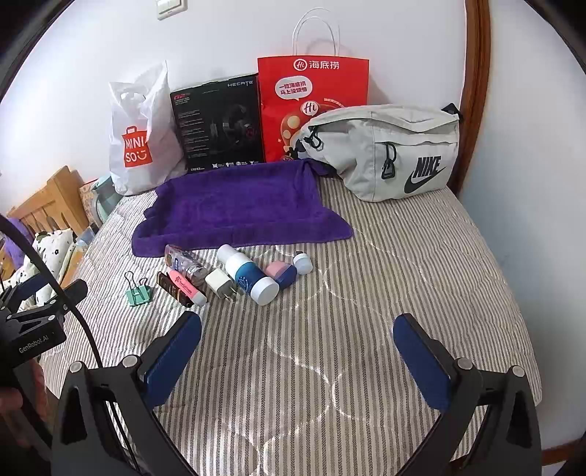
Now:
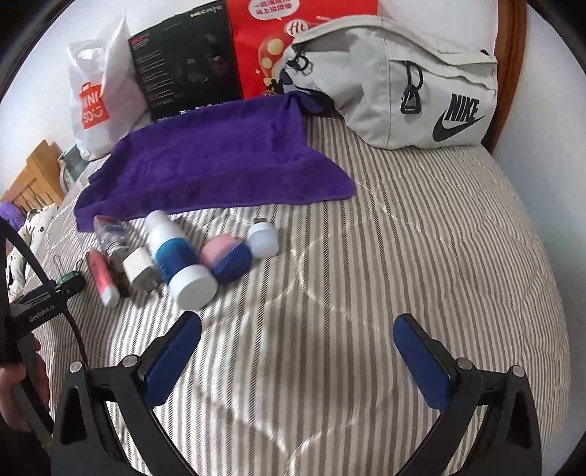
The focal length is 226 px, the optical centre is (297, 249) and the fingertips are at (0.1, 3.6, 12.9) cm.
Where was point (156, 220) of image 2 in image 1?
[230, 250]
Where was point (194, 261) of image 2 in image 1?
[264, 275]
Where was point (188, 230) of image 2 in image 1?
[250, 257]
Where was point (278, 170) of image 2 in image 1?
[306, 223]
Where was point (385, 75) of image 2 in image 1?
[372, 154]
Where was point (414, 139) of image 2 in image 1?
[391, 194]
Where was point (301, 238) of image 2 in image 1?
[324, 262]
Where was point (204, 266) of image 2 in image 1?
[271, 278]
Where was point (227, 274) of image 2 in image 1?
[284, 282]
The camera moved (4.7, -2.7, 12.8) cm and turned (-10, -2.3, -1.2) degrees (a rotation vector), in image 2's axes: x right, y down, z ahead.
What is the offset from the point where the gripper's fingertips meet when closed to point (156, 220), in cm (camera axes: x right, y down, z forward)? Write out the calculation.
In image 1: (230, 250)
Lens distortion: too large to triangulate
Estimated depth: about 17.9 cm
Right of the camera: about -13.1 cm
Down from the camera: about -2.7 cm
Offset = (right, down, depth) - fingertips = (-13.1, -2.7, 17.9) - (0.1, 3.6, 12.9) = (-13.2, -6.3, 5.0) cm
Is that point where the fingertips would close? no
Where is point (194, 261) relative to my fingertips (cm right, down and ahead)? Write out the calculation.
In image 1: (264, 275)
Lens distortion: too large to triangulate
Estimated depth: about 15.4 cm
Right of the camera: about -7.6 cm
Down from the camera: about 0.9 cm
Offset = (right, down, depth) - fingertips = (-7.6, 0.9, 15.4) - (0.1, 3.6, 12.9) = (-7.7, -2.7, 2.5) cm
Is that point where the fingertips would close? no
